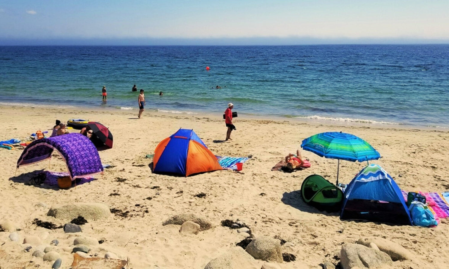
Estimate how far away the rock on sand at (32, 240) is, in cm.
666.8
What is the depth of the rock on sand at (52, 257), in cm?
586.7
